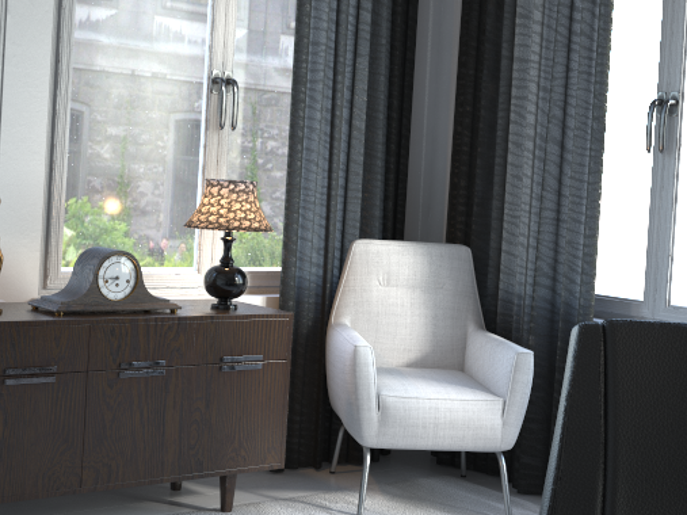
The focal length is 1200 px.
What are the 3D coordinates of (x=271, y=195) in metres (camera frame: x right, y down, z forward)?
(-0.26, -0.22, 4.25)

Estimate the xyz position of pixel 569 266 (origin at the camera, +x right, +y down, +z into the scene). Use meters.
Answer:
(0.75, 0.03, 4.05)

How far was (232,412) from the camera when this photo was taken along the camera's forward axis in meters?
3.59

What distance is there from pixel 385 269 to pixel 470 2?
1037 millimetres

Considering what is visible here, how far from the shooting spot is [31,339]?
124 inches

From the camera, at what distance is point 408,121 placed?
4.47 m

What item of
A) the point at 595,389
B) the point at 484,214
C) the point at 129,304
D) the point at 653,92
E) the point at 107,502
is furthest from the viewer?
the point at 484,214

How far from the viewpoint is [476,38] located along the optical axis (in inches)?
172

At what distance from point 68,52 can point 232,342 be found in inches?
40.7

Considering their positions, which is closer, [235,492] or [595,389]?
[595,389]

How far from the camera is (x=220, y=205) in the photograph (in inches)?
142

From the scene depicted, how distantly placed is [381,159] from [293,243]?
1.56ft

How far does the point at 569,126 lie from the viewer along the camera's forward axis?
4070 mm

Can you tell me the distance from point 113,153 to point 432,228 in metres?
1.41

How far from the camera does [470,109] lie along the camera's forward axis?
4.37m

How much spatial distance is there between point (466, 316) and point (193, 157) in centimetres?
111

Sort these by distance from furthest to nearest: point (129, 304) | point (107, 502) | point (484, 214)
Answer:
point (484, 214) > point (107, 502) > point (129, 304)

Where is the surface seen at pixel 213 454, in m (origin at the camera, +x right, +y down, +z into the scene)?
(-0.39, 0.58, 3.56)

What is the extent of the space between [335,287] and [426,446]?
0.80 m

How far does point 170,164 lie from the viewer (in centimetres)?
397

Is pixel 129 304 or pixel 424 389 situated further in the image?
pixel 424 389

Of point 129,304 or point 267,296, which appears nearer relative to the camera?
point 129,304

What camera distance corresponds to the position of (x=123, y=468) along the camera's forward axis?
3371 mm
